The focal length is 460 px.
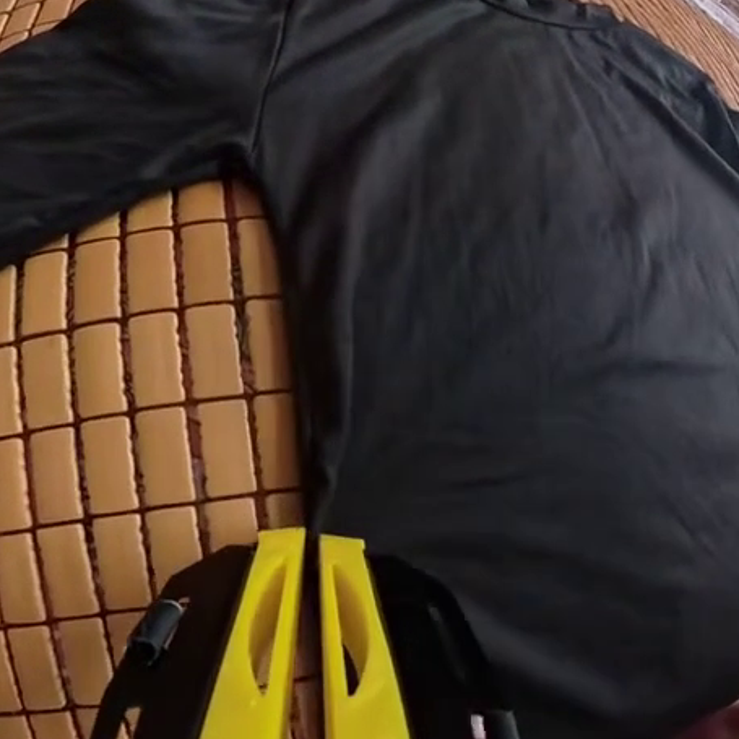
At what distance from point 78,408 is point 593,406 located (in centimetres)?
27.2

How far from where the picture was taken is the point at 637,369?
271 millimetres

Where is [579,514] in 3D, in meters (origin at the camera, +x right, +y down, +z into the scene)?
(0.119, 0.072, 0.235)

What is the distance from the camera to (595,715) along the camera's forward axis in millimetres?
210

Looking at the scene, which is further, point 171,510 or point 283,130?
point 283,130

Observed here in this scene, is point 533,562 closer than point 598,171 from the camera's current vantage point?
Yes

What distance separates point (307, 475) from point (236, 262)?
0.367 ft

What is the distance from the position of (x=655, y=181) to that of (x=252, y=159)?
1.020 ft

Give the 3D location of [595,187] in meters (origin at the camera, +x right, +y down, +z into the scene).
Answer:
(0.158, -0.139, 0.310)

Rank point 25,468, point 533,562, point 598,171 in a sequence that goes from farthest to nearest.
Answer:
point 598,171 → point 533,562 → point 25,468

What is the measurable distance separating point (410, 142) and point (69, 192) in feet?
0.628

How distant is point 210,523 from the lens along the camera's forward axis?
0.190 meters

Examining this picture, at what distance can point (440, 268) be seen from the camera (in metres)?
0.250

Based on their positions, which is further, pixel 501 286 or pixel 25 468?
pixel 501 286

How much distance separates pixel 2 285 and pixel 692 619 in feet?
1.535

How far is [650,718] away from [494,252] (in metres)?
0.321

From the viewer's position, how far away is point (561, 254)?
0.914ft

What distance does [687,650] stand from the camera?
0.238 metres

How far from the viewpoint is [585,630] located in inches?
8.67

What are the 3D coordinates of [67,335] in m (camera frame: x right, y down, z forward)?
(-0.144, -0.026, 0.199)

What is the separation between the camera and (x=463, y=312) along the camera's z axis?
0.247m

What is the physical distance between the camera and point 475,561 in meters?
0.213

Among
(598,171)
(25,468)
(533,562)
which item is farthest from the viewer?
(598,171)
